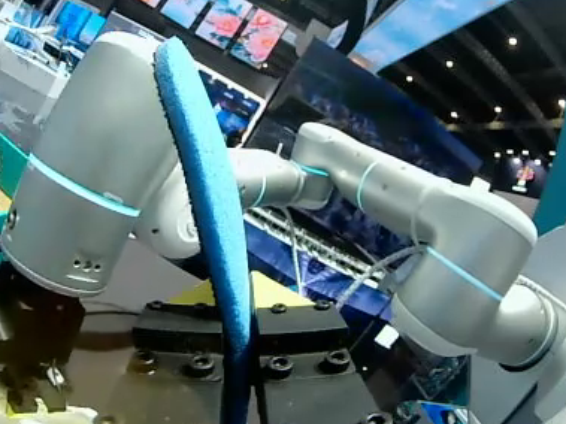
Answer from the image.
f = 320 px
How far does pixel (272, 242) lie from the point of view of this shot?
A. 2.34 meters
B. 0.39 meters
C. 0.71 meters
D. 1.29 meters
A.
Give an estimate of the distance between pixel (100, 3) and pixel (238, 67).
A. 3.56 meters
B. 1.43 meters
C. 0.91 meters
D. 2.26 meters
A.
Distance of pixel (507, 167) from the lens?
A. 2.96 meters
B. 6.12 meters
B.
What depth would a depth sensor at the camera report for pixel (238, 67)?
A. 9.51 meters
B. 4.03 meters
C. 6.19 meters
C.
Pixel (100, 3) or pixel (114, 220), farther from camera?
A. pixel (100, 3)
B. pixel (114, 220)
A.
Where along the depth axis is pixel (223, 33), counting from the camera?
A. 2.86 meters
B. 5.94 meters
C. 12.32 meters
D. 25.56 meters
B.
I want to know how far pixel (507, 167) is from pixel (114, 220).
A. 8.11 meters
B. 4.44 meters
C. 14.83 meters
A.
